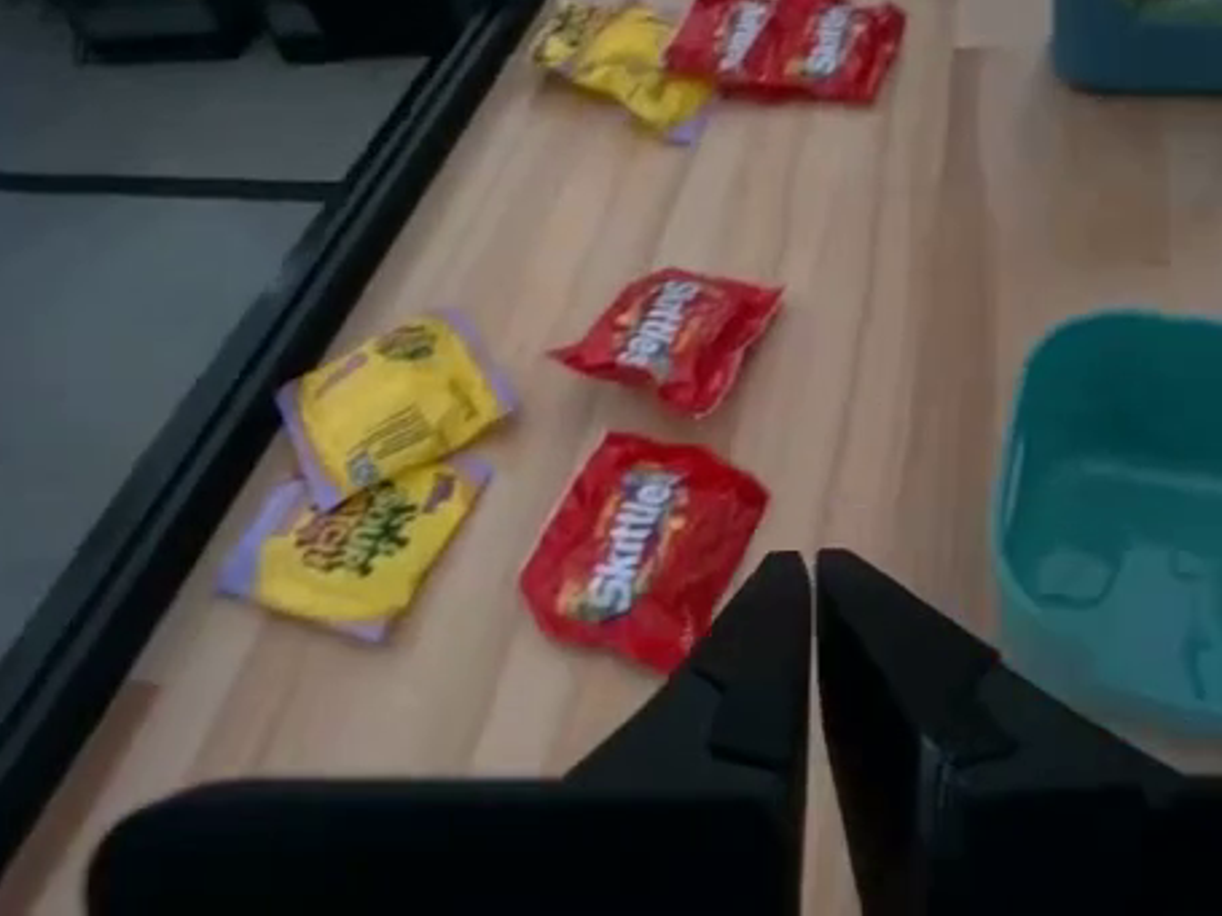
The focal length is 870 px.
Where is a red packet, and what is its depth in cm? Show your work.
Pixel: (648, 530)
Opposite edges: (590, 647), (690, 447)
Apparent span = √((690 − 590)² + (647 − 447)²) = 224 px
Real span ≈ 7.7 cm
Depth = focal length × real span ÷ apparent span = 870 × 7.7 ÷ 224 = 29.9 cm
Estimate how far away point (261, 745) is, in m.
0.269
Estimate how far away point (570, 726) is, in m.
0.259
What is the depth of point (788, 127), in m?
0.416
